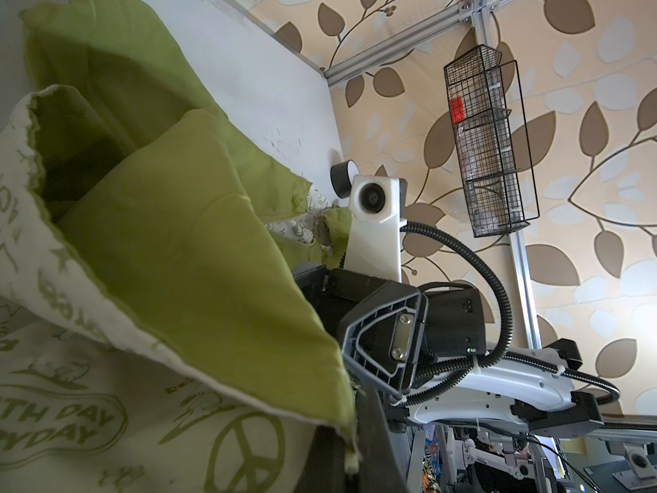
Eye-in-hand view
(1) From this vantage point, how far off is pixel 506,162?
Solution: 63.4 cm
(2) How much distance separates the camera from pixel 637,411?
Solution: 61.3 cm
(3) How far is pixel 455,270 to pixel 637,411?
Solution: 53.3 cm
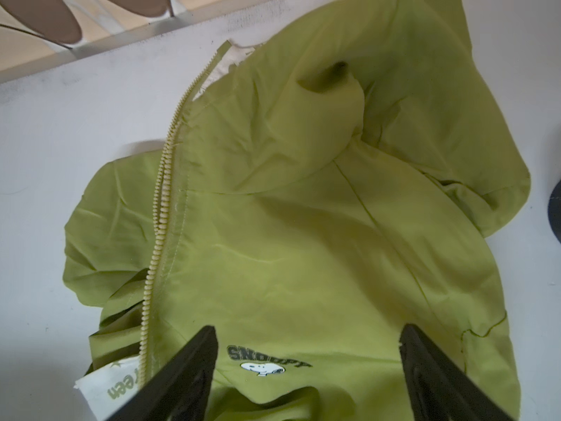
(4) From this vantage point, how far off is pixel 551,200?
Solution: 17.9 cm
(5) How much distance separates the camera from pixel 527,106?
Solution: 19.1 cm
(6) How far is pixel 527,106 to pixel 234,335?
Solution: 31.6 cm
